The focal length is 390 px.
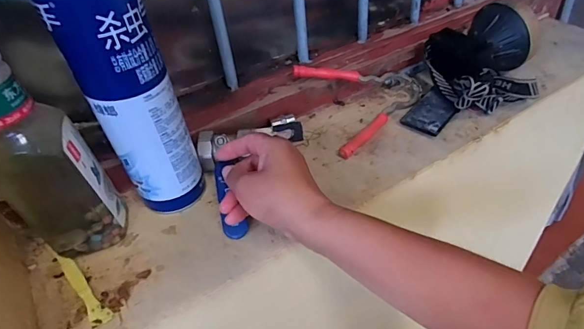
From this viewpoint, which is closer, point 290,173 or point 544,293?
point 544,293

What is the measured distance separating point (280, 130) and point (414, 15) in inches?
11.68

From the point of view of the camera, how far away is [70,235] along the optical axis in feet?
1.23

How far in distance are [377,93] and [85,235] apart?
383mm

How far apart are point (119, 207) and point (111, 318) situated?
0.10m

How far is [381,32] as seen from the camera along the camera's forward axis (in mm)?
578

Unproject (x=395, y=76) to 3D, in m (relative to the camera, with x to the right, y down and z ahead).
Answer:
(0.145, -0.123, 0.529)

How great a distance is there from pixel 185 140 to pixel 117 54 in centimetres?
10.6

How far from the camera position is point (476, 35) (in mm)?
504

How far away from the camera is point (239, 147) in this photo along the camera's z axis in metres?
0.38

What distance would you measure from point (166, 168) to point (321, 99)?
23.0cm

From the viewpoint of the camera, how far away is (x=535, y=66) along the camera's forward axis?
0.55m

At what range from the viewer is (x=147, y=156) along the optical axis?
36.4cm

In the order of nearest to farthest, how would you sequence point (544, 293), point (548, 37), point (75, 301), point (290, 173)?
1. point (544, 293)
2. point (290, 173)
3. point (75, 301)
4. point (548, 37)

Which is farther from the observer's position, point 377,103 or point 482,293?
point 377,103

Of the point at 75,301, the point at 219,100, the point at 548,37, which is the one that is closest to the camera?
the point at 75,301

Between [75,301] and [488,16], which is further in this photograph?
[488,16]

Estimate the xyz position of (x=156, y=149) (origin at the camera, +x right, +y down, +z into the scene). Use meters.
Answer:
(-0.117, -0.013, 0.360)

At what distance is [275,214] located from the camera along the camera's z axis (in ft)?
1.04

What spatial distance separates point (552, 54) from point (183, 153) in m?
0.57

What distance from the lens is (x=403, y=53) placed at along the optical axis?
0.56m

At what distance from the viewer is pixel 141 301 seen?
0.35 m

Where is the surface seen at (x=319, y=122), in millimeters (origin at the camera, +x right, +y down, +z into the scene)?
(37, -54, 504)
